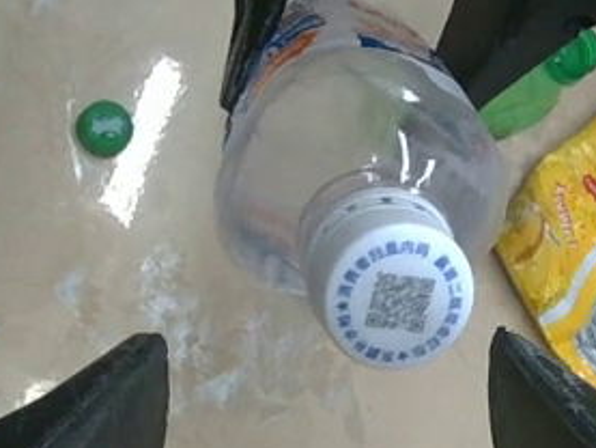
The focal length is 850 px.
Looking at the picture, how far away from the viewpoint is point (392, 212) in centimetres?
15.6

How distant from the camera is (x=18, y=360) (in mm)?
439

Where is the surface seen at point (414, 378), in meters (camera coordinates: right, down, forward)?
(0.075, 0.100, 0.543)

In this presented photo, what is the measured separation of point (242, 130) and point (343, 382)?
1.126ft

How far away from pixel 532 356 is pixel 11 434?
0.075 meters

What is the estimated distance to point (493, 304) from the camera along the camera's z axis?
0.583 m

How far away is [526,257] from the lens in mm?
570

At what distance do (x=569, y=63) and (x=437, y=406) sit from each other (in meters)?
0.233

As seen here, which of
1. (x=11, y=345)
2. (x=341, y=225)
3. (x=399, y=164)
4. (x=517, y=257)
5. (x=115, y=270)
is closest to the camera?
(x=341, y=225)

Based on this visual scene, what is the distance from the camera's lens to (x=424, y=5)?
60.4cm

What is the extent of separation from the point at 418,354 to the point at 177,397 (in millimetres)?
333

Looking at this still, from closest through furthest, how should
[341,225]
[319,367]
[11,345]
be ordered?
[341,225], [11,345], [319,367]

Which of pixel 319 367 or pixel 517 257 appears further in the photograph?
pixel 517 257

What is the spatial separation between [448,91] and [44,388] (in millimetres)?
315

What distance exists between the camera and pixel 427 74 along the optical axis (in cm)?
19.9

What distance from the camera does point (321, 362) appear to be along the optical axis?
1.692 feet

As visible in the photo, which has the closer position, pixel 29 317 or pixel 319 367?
pixel 29 317

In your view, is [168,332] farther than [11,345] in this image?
Yes

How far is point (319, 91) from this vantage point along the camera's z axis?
19.0 cm

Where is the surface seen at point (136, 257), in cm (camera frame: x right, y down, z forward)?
(-9.0, 1.9, 47.6)

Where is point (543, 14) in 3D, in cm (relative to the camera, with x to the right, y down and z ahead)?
(6.4, -5.5, 22.0)

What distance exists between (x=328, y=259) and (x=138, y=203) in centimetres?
34.1

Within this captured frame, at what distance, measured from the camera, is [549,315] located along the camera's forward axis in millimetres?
579
